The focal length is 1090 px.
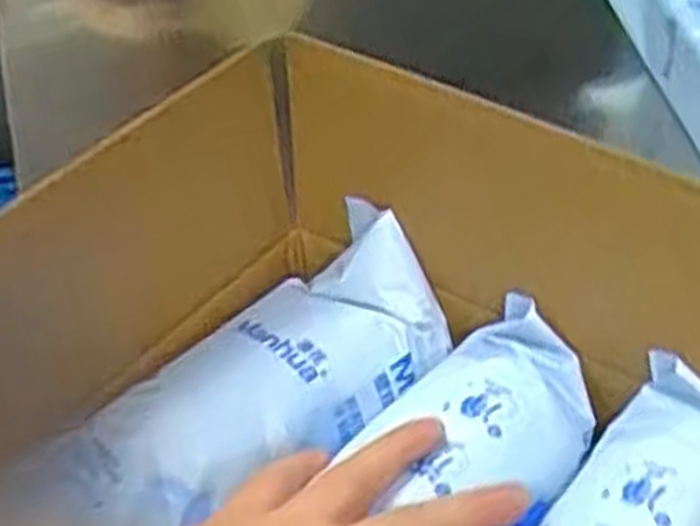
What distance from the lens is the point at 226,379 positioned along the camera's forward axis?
41.5 centimetres

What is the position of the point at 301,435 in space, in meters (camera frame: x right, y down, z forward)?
(-0.018, 0.065, 0.413)

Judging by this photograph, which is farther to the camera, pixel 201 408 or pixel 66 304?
pixel 66 304

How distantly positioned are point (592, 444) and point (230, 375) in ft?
0.463

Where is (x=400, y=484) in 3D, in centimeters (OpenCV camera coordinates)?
(1.7, 7.4, 36.4)

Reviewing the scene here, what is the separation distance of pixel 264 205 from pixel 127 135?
0.092 m

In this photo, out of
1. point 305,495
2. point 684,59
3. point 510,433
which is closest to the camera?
point 305,495

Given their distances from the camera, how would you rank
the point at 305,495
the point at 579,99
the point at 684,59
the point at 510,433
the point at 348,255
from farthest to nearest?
the point at 579,99 > the point at 684,59 > the point at 348,255 > the point at 510,433 > the point at 305,495

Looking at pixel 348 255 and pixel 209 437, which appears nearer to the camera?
pixel 209 437

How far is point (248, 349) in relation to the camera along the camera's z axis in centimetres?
42.8

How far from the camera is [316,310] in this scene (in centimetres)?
46.1

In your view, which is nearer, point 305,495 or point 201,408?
point 305,495

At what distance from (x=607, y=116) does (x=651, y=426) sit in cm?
49.8

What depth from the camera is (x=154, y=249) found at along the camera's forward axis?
478 millimetres

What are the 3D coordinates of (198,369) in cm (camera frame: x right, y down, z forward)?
(-5.8, 4.1, 42.1)

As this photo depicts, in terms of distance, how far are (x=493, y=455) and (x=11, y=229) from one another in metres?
0.211

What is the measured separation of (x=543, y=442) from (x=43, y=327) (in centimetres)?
24.8

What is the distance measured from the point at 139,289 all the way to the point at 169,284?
0.54 inches

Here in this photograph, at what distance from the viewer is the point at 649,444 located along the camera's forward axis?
0.387m

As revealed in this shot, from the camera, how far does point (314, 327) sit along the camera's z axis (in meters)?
0.450

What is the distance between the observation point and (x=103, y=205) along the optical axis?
43.8 cm

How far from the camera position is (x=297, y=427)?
0.412m

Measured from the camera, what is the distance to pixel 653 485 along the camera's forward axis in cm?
36.4
